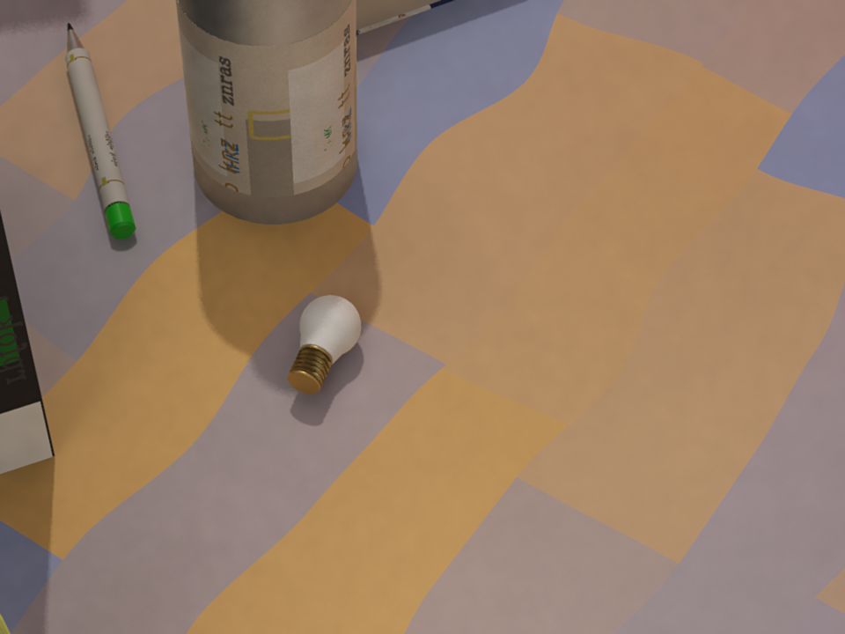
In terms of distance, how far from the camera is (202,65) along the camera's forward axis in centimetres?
68.7

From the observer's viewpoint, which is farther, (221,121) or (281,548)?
(221,121)

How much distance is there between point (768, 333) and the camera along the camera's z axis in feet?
2.345

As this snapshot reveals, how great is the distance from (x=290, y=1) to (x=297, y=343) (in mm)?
120

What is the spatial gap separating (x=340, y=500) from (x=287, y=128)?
0.416 feet

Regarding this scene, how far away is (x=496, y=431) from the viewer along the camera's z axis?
688mm

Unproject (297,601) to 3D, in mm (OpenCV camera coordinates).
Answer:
(-39, 88, 649)

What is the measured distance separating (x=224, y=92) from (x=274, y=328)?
0.082 m

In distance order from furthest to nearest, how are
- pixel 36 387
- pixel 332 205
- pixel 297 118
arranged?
pixel 332 205
pixel 297 118
pixel 36 387

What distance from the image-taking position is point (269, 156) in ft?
2.331

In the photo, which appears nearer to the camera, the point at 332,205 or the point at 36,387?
the point at 36,387

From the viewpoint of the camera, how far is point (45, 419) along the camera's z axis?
2.170 feet

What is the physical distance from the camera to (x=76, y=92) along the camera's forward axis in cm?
76.6

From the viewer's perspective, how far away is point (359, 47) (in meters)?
0.793

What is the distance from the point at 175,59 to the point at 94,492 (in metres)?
0.193

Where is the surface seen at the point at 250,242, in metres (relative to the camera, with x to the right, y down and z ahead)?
(-0.060, -0.026, 0.735)

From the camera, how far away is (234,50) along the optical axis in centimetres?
67.2

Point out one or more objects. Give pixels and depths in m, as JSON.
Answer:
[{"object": "pen", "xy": [99, 139], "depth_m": 0.750}]
